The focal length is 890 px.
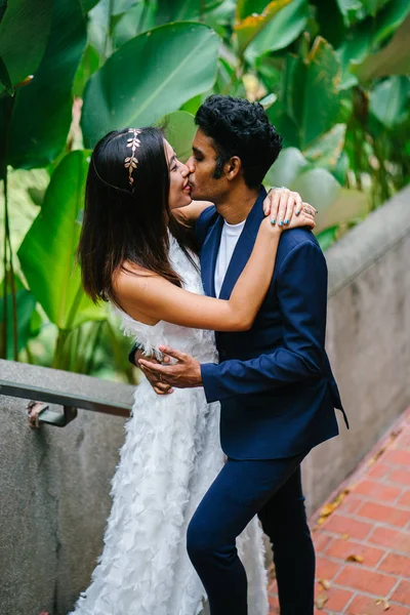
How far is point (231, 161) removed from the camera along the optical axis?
8.11ft

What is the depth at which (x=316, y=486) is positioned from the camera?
3949mm

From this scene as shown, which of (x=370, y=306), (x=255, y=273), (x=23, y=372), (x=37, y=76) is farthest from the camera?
(x=370, y=306)

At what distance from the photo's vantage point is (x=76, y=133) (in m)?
5.94

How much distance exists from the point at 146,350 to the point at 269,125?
0.78 meters

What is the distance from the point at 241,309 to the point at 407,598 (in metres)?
1.62

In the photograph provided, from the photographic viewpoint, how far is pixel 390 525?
3.91 metres

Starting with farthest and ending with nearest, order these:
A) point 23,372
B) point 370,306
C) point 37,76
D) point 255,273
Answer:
point 370,306, point 37,76, point 23,372, point 255,273

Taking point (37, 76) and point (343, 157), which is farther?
point (343, 157)

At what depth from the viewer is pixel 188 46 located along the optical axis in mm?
3631

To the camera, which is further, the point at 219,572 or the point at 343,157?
the point at 343,157

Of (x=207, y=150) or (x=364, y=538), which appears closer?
(x=207, y=150)

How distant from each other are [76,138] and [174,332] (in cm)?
352

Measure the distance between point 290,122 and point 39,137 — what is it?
151 cm

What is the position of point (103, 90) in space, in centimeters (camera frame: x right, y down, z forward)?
(-42, -89, 363)

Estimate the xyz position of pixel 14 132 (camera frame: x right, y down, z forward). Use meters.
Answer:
(-0.80, -0.73, 3.72)

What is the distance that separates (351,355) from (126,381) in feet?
4.14

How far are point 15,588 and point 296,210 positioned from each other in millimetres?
1499

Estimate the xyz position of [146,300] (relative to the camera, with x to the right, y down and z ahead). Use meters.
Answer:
(-0.17, -0.02, 2.54)

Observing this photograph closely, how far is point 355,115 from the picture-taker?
5.71 meters

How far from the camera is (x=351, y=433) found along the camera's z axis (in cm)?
425

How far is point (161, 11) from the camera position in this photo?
170 inches

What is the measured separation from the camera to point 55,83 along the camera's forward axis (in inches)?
143
